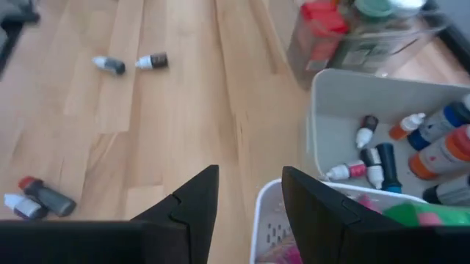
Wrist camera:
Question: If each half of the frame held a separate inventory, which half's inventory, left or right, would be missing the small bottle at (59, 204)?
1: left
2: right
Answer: 2

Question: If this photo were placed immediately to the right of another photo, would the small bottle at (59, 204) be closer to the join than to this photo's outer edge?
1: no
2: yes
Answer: 2

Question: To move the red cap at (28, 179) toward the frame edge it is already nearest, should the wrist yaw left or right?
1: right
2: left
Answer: 1

